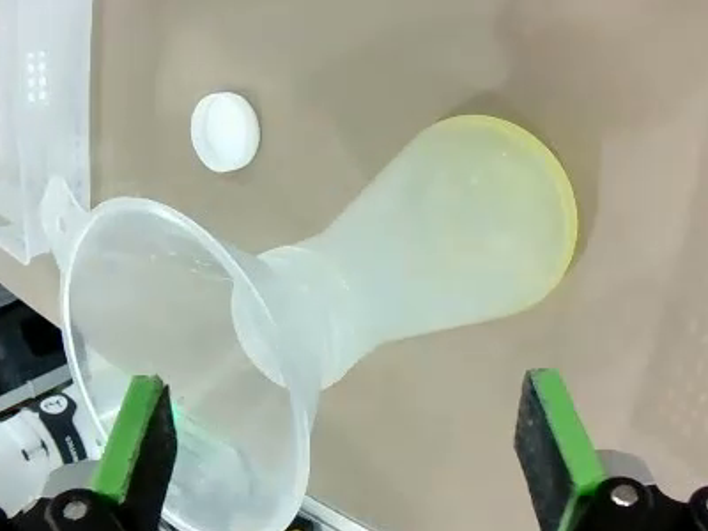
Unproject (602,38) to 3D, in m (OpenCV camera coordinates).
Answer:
(0.119, -0.105, 0.274)

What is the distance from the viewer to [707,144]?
26.1 centimetres

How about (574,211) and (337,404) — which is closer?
(574,211)

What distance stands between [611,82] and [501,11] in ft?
0.215

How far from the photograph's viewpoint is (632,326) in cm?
30.6

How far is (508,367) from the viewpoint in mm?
354

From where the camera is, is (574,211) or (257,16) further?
(257,16)

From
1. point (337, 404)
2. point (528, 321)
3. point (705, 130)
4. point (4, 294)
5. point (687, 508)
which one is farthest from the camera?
point (4, 294)

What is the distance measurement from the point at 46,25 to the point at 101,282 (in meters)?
0.363

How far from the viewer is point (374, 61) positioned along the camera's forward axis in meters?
0.346

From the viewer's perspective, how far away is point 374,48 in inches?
13.51

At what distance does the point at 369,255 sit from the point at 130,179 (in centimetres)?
34.9

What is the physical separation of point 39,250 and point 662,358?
480mm

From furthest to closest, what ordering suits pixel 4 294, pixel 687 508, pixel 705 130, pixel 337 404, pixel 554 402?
pixel 4 294
pixel 337 404
pixel 705 130
pixel 554 402
pixel 687 508

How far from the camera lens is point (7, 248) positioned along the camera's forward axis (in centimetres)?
51.9

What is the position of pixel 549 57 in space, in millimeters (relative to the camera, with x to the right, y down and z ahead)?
(96, -100, 291)

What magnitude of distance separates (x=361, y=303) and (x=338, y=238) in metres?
0.033

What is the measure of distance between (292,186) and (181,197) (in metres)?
0.112

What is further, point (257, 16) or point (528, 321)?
point (257, 16)

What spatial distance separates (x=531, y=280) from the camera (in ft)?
0.992

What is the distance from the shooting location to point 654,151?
27.7cm

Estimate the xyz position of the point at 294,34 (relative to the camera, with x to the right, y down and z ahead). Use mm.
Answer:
(-35, -140, 370)

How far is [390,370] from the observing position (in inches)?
15.85
